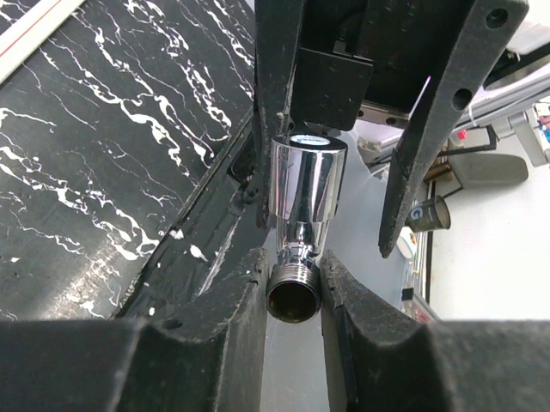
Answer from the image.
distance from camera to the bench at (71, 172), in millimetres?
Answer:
385 mm
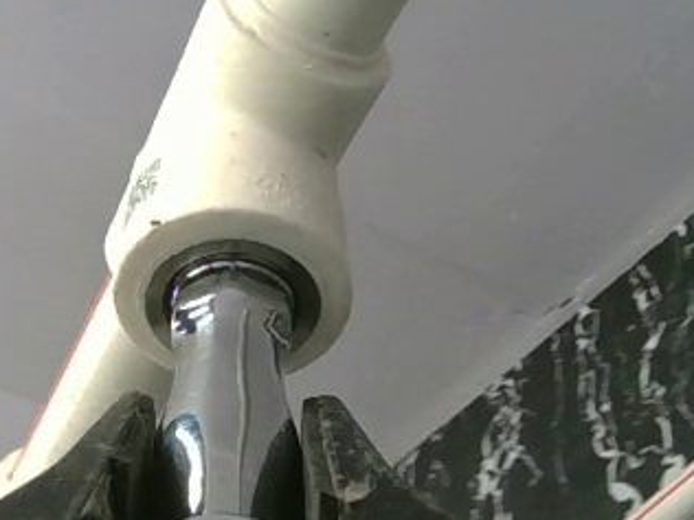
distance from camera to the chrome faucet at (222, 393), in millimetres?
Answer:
126 mm
